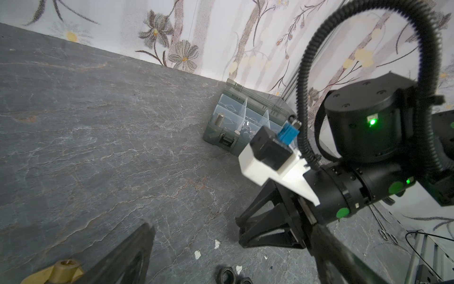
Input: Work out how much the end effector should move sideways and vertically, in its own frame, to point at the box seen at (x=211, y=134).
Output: It's 4.1 centimetres left and 5.0 centimetres down.
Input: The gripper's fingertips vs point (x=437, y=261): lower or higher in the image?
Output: In the image, the gripper's fingertips appear higher than point (x=437, y=261).
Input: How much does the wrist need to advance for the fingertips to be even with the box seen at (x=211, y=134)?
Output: 23.5 centimetres from the fingertips.
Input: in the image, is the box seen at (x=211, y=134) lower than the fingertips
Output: No.
